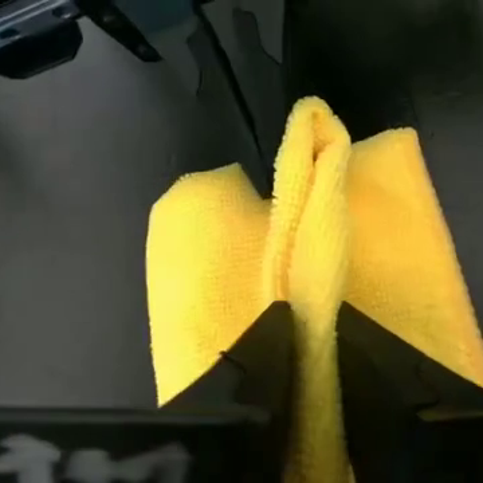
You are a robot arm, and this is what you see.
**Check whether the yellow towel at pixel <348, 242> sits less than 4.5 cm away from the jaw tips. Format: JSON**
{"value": true}

